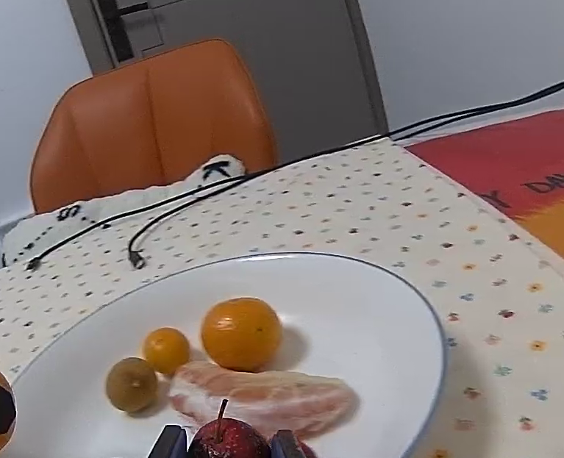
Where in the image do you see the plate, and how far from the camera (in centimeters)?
(394, 301), 24.5 centimeters

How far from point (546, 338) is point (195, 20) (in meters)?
1.633

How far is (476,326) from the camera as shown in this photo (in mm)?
265

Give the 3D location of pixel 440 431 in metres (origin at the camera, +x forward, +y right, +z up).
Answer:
(0.208, 0.066, -0.081)

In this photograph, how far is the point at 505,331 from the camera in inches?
10.03

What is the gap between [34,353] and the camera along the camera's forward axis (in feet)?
1.162

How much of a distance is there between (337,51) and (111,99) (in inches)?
39.92

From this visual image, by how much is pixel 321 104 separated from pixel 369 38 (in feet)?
0.929

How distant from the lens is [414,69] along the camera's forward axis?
5.018 ft

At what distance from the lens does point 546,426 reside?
0.635ft

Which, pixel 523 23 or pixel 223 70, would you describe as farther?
pixel 523 23

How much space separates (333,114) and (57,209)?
1132 mm

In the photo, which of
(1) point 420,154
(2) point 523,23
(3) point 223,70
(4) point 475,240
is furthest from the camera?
(2) point 523,23

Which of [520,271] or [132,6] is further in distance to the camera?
[132,6]

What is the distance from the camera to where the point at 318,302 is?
0.918ft

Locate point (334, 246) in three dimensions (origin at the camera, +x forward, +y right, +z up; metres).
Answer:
(0.391, 0.038, -0.012)

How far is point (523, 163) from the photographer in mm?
462

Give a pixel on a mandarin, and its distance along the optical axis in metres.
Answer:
(241, 333), 0.255 metres

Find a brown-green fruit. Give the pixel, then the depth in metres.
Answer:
[131,384], 0.249 metres

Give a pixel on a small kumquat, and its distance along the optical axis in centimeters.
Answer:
(166,349), 27.0 centimeters

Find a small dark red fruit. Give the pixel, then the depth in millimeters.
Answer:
(226, 456), 120 millimeters

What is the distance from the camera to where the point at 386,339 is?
0.779ft
